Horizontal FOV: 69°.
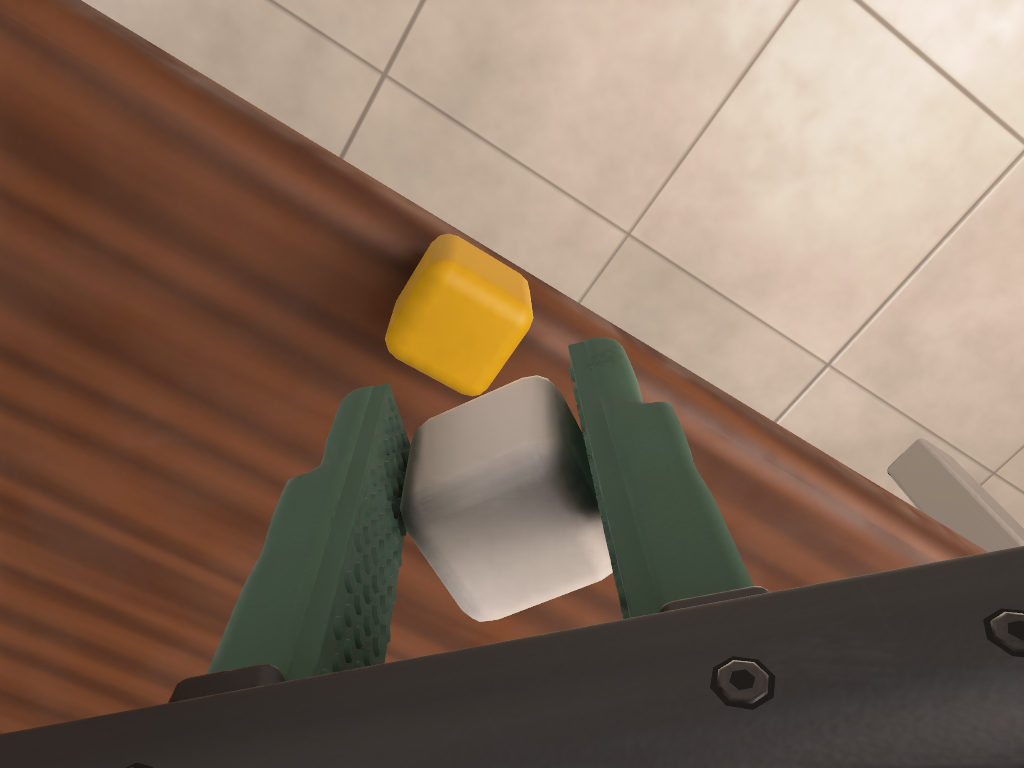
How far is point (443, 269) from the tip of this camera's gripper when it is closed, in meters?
0.053

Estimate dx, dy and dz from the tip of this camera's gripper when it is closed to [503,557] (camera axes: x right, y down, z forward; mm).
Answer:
(3, 26, -24)

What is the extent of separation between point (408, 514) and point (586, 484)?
3.1 centimetres

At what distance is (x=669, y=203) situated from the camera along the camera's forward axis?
1.002m

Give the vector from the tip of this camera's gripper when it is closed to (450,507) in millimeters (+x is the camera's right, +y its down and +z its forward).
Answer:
(-6, 17, -28)

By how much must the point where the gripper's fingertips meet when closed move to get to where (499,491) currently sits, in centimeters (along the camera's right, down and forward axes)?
(0.3, 1.4, -3.0)

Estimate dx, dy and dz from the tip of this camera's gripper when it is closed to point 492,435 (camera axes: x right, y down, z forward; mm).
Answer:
(1, 5, -22)

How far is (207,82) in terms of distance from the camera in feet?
0.708

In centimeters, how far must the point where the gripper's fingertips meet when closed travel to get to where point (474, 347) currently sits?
4.9

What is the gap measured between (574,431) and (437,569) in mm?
36

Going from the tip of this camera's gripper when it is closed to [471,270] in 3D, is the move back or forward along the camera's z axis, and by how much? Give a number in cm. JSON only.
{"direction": "forward", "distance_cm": 4.3}

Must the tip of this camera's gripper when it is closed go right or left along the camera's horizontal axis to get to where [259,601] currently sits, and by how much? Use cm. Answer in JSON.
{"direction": "left", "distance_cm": 2.8}

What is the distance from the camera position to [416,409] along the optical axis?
246mm

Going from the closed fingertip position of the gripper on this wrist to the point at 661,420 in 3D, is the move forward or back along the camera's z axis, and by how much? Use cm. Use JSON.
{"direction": "back", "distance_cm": 3.9}

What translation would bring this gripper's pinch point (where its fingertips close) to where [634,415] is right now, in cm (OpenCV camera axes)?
(2.4, 0.1, -3.7)

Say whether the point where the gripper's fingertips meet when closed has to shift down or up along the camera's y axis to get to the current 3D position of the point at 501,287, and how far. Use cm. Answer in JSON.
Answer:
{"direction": "up", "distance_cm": 3.0}

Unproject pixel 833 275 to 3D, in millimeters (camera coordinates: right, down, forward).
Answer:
(460, -155, 1056)

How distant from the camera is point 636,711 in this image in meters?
0.056

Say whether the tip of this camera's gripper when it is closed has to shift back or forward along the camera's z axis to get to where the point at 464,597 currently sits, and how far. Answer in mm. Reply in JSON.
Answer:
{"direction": "back", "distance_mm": 19}

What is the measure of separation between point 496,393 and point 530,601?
39 millimetres
